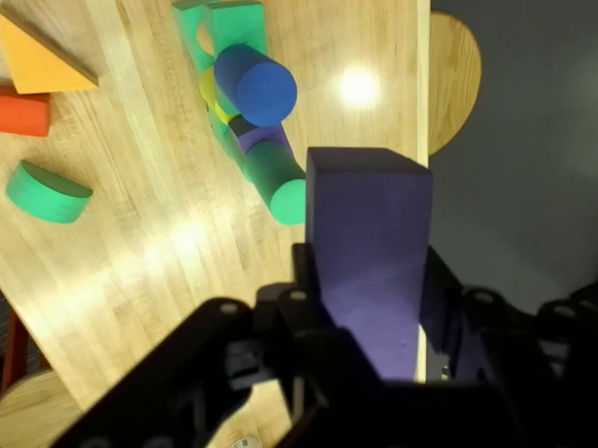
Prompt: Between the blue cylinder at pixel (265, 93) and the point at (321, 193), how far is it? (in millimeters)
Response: 137mm

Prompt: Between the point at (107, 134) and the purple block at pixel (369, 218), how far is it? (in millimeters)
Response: 428mm

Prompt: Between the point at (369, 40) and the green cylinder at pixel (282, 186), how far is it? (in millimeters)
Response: 352mm

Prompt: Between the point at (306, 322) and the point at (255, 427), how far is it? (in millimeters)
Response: 829mm

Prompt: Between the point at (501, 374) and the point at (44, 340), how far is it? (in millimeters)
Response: 635mm

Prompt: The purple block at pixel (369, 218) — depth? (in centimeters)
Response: 16cm

